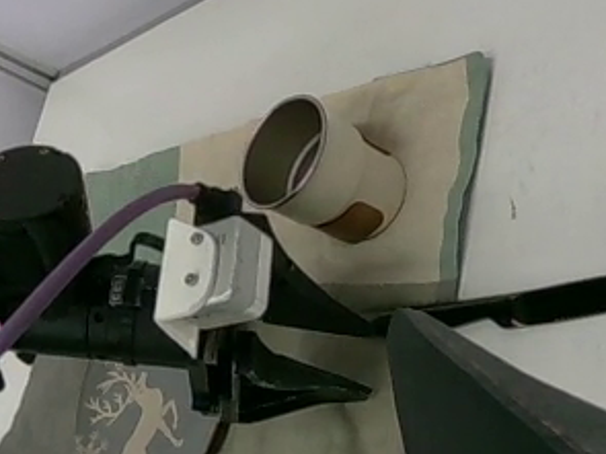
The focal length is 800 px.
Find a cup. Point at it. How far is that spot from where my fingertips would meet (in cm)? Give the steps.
Where the fingertips would meet: pixel (183, 329), depth ≈ 14.9 cm
Cup: pixel (315, 171), depth ≈ 47.3 cm
Forward = object depth - fingertip depth = 47.3 - 14.9 = 32.4 cm
Right of the fingertips ≈ 7.4 cm
Down from the fingertips ≈ -5.4 cm
Distance = √(forward² + right² + down²) = √(32.4² + 7.4² + (-5.4)²) = 33.7 cm
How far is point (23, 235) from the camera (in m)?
0.378
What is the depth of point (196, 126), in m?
0.783
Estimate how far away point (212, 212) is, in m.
0.364
